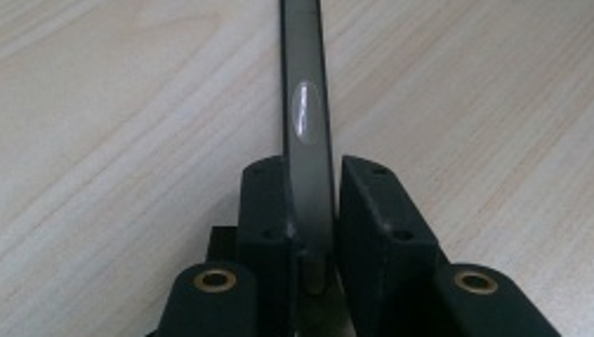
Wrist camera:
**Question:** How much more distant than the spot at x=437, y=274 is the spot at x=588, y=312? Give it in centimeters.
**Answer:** About 4.0 cm

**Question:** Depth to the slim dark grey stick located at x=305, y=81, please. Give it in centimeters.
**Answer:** About 12.1 cm

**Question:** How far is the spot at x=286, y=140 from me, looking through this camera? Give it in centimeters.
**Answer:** About 10.3 cm

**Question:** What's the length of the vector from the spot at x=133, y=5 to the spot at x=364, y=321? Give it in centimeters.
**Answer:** About 10.7 cm

